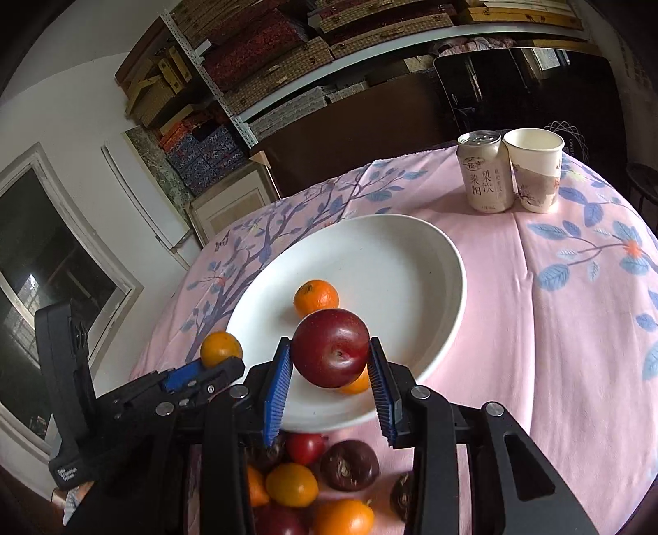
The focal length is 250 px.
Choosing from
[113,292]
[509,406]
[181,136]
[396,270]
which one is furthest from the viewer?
[181,136]

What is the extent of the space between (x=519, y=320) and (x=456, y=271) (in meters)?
0.068

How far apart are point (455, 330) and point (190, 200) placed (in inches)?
66.67

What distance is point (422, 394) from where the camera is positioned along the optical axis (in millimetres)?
74

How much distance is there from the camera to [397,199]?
1.185 ft

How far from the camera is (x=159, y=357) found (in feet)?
1.202

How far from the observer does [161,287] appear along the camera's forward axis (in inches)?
46.90

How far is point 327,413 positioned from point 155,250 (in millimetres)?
1439

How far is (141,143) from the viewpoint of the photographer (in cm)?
104.2

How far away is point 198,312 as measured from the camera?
417 mm

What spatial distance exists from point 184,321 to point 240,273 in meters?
0.144

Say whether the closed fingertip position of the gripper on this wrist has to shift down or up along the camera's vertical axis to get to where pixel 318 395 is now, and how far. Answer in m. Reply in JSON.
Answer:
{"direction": "down", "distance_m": 0.059}

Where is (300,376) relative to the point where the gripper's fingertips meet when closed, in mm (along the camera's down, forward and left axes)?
(51, 91, 29)

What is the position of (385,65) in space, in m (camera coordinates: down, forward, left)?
(-0.927, 0.779, -0.235)

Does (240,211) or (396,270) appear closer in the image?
(396,270)

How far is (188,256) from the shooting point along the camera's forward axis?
4.552 feet

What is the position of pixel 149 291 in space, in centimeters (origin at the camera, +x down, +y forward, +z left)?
(5.9, 112.2, 98.7)

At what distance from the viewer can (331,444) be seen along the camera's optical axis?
168 millimetres

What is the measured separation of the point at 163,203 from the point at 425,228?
1528 millimetres

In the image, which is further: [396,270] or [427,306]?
[396,270]

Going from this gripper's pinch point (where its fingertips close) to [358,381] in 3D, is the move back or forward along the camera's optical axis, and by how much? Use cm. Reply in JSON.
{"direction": "forward", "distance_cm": 4.5}

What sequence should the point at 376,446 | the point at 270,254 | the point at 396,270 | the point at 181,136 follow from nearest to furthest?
the point at 376,446
the point at 396,270
the point at 270,254
the point at 181,136

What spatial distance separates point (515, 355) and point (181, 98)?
1.702 meters

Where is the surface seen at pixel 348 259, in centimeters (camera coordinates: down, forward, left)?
(-2.5, 30.9, -2.2)

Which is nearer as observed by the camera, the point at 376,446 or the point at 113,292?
the point at 376,446

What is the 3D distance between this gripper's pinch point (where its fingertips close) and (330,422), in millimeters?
60

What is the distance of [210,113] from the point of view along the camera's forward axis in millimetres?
1252
